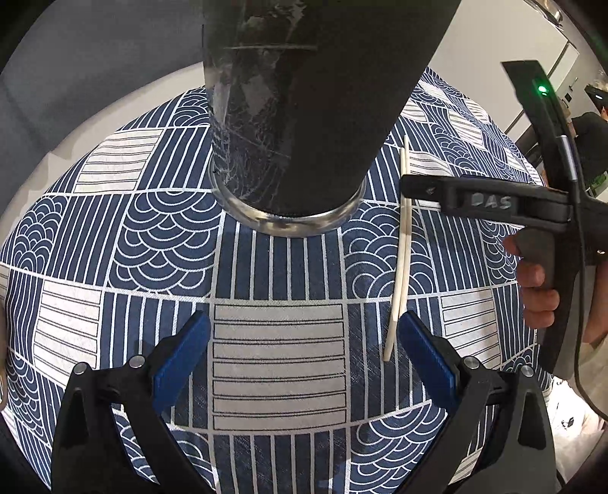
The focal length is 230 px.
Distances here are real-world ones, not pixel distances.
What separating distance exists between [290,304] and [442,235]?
137mm

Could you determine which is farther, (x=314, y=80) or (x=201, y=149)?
(x=201, y=149)

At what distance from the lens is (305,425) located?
9.9 centimetres

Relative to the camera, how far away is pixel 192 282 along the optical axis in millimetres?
120

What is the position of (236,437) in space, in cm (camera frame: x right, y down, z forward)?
(-3.5, 10.0, 8.9)

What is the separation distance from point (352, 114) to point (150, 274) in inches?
5.23

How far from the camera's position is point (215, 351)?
10.8 centimetres

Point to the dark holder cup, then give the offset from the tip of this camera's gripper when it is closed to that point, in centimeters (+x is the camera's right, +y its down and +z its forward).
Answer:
(288,151), offset (-0.6, -7.5, -3.9)

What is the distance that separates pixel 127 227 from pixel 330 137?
0.452 feet

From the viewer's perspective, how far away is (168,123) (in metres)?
0.17

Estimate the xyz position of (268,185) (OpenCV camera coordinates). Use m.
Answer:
(-0.017, -0.031, 0.113)

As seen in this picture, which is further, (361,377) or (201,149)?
(201,149)

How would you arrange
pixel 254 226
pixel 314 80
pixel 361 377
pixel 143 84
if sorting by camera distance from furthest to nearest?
pixel 143 84
pixel 254 226
pixel 361 377
pixel 314 80

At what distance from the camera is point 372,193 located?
0.569 ft

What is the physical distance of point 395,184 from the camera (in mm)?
184

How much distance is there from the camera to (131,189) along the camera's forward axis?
136 millimetres

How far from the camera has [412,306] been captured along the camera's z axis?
13.9 centimetres

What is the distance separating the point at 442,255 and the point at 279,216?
129 millimetres
